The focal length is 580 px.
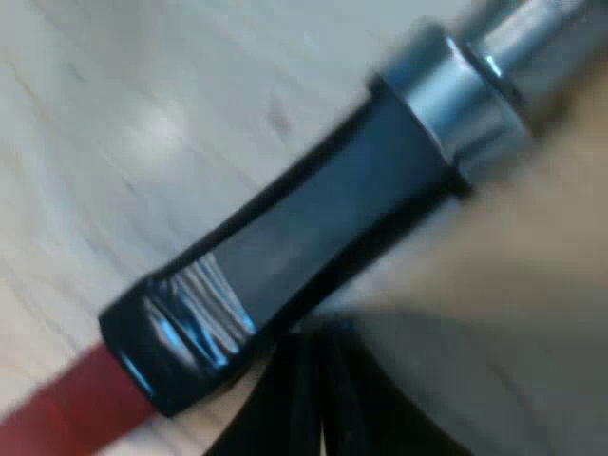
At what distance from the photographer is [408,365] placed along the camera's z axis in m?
0.12

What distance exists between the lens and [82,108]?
137mm

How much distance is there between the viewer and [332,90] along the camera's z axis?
114 millimetres

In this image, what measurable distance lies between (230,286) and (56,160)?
0.07m

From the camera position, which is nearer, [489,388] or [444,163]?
[444,163]

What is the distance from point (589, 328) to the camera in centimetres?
10.3

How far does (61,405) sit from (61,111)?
0.07 metres

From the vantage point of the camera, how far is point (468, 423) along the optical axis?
114mm

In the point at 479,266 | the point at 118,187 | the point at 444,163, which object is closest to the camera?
the point at 444,163

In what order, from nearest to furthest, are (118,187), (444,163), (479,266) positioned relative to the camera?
(444,163) < (479,266) < (118,187)

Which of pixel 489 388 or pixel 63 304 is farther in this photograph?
pixel 63 304

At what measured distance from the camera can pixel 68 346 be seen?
15.1 centimetres

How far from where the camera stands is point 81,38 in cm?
13.4

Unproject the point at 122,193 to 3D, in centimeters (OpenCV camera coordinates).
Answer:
(-4.5, -1.1, 13.7)

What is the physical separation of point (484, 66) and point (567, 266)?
4.0 centimetres

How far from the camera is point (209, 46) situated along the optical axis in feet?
0.40

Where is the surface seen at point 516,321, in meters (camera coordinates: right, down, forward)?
(0.038, 0.015, 0.108)

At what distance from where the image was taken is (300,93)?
116 mm

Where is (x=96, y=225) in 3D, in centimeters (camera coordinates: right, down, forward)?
(-5.2, -0.3, 14.1)

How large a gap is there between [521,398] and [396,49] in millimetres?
69

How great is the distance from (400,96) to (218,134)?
49 mm

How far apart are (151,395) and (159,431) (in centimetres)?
4.9
